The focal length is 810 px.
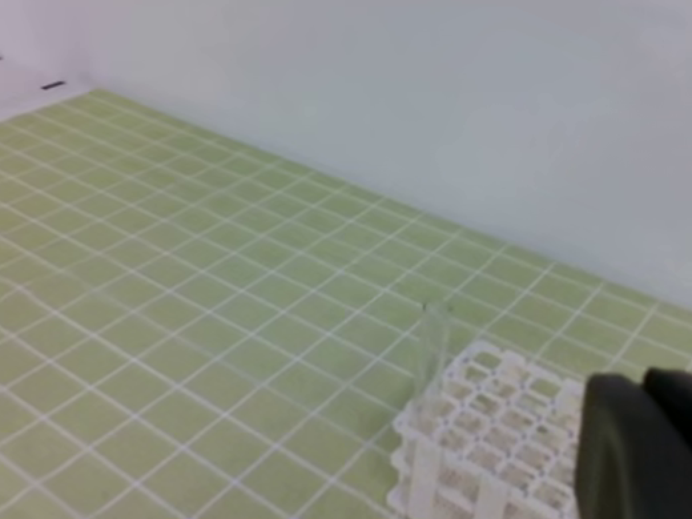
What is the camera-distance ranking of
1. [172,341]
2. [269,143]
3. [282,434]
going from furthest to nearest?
[269,143]
[172,341]
[282,434]

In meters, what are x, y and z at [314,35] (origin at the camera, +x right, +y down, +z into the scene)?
(-0.032, -0.226, 0.817)

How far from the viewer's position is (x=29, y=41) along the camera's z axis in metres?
1.132

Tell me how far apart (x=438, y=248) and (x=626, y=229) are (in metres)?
0.164

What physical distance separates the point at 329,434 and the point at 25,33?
2.774 feet

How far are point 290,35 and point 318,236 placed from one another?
0.729 feet

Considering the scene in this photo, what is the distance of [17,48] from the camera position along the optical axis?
3.792 feet

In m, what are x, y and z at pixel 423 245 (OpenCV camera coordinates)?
(0.073, -0.013, 0.762)

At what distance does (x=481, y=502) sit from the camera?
1.446ft

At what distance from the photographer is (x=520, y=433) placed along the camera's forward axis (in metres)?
0.466

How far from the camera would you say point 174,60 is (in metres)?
0.963

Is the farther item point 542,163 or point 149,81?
point 149,81

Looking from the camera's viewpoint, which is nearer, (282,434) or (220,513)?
(220,513)

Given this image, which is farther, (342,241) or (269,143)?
(269,143)

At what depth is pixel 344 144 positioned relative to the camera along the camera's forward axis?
85.6 centimetres

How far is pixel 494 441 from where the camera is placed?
0.461 m

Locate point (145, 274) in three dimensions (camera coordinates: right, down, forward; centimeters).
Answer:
(-17.5, 1.3, 70.2)

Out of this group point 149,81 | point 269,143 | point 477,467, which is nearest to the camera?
point 477,467

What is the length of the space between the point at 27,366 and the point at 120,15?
0.545 m

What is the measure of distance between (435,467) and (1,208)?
1.786 ft

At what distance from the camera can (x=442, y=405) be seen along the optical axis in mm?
480

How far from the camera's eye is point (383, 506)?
49.6cm

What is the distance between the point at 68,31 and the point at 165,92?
18.2 cm
